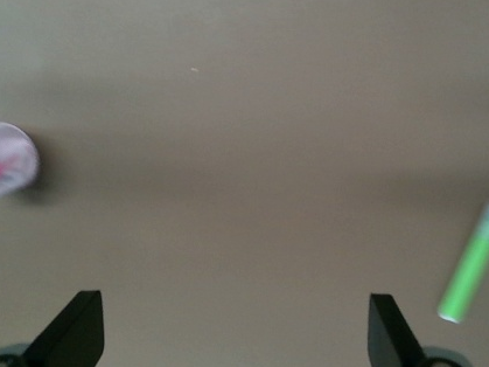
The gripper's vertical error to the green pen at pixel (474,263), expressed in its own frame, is 9 cm down.
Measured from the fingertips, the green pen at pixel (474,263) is 36 cm away.
